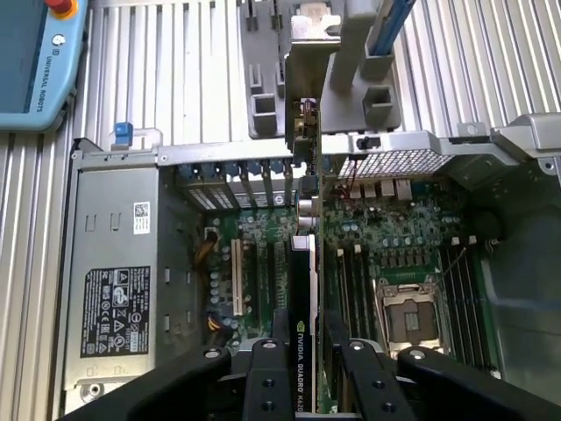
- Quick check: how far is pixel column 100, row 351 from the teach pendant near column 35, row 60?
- 41.4 cm
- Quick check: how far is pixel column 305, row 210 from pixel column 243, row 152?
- 13.5 cm
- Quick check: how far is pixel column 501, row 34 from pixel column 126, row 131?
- 53.2 cm
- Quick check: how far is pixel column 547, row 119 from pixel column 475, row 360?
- 25.8 cm
